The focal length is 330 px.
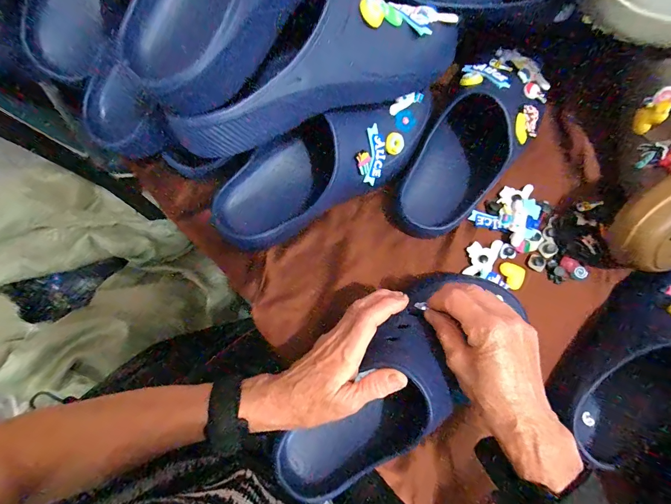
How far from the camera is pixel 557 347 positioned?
38.9cm

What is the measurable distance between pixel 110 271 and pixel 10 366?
10.98 inches

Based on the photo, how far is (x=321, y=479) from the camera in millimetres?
319

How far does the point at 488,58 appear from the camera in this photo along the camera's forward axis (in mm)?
405

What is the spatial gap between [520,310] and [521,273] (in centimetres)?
7.5

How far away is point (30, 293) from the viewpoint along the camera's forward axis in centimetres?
82.1

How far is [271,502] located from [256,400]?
3.15 inches

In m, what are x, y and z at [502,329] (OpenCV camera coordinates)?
(0.125, 0.058, 0.249)

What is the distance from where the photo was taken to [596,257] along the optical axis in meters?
0.391

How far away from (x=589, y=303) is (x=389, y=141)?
307 millimetres

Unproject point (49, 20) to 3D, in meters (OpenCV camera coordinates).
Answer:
(-0.323, -0.261, 0.374)

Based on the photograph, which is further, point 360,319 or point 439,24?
point 439,24

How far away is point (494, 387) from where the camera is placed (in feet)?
0.806

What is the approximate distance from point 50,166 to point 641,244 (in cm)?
111.7

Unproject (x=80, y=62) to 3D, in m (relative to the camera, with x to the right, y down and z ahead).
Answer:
(-0.334, -0.249, 0.434)

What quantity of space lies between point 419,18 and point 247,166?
23.5 cm

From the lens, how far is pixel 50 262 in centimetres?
82.0

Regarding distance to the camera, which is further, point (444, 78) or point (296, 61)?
point (444, 78)

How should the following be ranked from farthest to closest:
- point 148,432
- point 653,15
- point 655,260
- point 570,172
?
1. point 570,172
2. point 655,260
3. point 653,15
4. point 148,432

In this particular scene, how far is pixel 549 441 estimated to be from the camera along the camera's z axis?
0.772 ft

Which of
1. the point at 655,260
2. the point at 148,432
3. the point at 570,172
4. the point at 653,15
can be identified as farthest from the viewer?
the point at 570,172

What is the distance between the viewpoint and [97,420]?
0.262m
